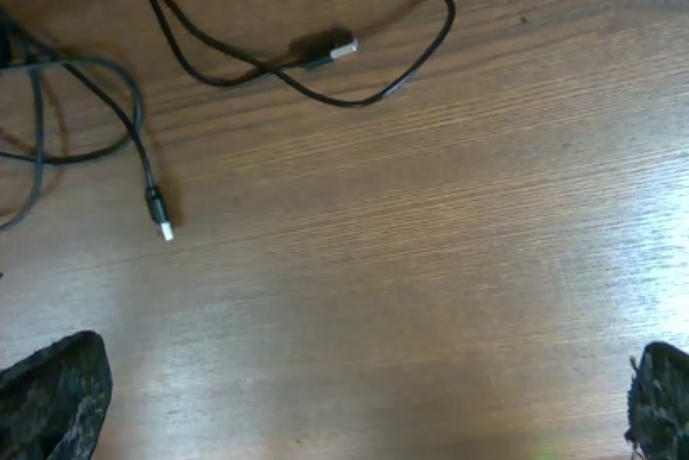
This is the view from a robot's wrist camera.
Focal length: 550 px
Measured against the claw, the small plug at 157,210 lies left.
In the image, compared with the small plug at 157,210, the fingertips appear lower.
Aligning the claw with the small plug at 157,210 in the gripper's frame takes 13.7 centimeters to the left and 9.5 centimeters down.
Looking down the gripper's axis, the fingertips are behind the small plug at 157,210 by 22.2 centimeters.
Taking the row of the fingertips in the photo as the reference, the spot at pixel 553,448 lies below it.
